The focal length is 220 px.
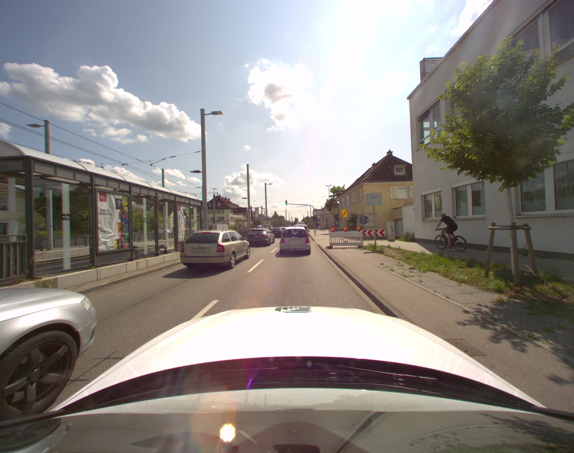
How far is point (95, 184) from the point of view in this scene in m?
6.22

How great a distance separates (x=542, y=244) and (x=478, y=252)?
1.90 meters

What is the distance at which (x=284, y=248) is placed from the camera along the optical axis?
11884 millimetres

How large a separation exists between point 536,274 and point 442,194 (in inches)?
340

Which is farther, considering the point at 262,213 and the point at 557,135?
the point at 262,213

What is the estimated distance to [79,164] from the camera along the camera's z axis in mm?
6415

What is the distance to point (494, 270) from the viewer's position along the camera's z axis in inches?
197

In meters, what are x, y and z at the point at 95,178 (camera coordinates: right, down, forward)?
(-5.41, -1.36, 6.28)

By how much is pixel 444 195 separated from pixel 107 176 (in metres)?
15.1

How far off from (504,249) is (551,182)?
2843mm

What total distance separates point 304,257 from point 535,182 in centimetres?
928

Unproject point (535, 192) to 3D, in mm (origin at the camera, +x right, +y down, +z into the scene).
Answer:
(9077, -1216, 7865)

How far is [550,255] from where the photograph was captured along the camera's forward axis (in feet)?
23.3

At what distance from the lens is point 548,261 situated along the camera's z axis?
6591mm

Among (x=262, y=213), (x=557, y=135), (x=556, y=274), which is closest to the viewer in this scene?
(x=557, y=135)

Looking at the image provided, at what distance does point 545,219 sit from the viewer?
7.21 m

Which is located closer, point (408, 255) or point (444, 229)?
point (408, 255)

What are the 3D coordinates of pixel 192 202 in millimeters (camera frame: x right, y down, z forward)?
(-5108, -1266, 12003)

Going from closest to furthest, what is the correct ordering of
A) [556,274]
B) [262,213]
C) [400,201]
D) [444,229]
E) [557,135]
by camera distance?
[557,135]
[556,274]
[444,229]
[400,201]
[262,213]

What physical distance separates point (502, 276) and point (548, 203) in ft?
17.3

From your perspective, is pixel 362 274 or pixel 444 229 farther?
pixel 444 229

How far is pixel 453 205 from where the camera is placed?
450 inches

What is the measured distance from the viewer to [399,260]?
826 centimetres
